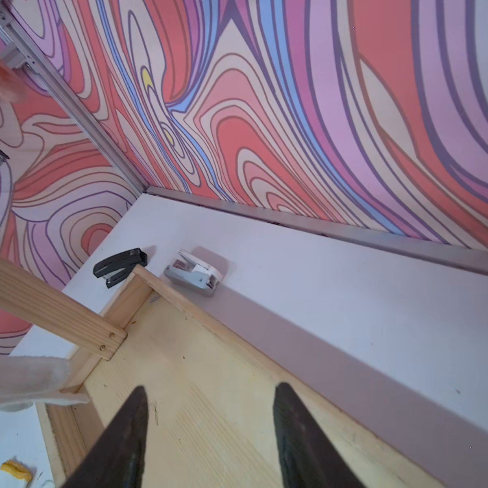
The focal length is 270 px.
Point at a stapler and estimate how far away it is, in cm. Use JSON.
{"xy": [119, 265], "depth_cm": 53.9}
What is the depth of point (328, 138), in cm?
31.1
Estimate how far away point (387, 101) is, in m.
0.245
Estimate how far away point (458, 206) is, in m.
0.270
